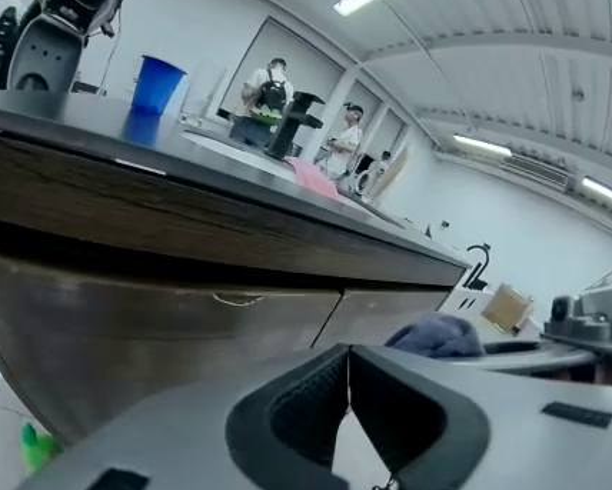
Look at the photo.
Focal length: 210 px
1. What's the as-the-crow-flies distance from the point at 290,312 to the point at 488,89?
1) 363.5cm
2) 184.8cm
1
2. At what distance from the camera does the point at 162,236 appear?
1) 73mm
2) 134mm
2
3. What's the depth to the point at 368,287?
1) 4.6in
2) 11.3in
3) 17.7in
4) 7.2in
2
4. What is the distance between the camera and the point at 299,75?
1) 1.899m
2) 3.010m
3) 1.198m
2
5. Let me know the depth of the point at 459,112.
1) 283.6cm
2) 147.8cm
1
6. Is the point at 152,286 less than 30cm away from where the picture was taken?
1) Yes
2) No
1
